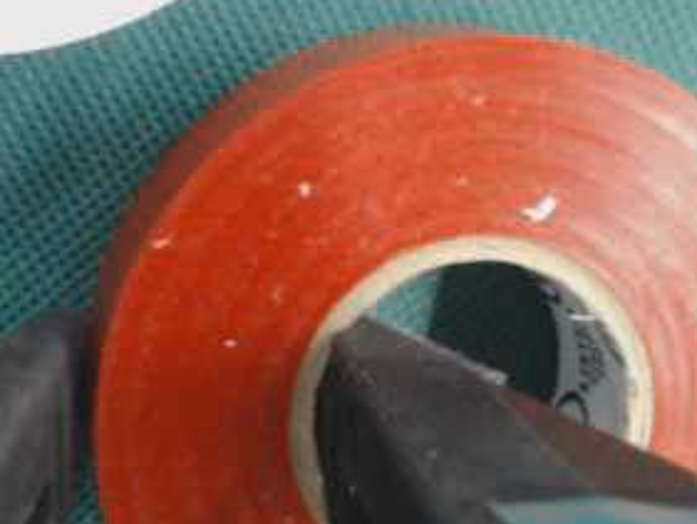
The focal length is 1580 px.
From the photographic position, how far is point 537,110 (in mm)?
141

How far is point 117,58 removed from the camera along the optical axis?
0.155 m

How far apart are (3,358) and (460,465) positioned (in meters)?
0.050

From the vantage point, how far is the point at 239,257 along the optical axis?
0.138 metres

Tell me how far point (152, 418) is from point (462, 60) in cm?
4.1

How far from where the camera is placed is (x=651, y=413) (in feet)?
0.482

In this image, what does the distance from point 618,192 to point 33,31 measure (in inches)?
2.10

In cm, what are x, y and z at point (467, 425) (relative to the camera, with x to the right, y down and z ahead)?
(0.9, 1.2, 11.7)

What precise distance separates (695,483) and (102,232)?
73 mm

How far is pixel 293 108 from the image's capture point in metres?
0.136

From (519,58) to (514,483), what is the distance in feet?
0.160

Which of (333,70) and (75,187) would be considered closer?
(333,70)

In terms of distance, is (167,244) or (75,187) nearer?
(167,244)

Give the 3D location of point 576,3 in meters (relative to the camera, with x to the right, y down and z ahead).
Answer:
(0.024, -0.027, 0.170)

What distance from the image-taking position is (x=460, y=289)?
0.557 ft

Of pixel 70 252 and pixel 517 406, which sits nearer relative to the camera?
pixel 517 406

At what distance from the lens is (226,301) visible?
5.45 inches

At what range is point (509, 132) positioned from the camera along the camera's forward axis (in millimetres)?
140

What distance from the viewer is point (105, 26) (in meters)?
0.139

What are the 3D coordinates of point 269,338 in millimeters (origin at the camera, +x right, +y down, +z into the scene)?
(-7, 7, 140)

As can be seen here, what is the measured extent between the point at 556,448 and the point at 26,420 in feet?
0.135
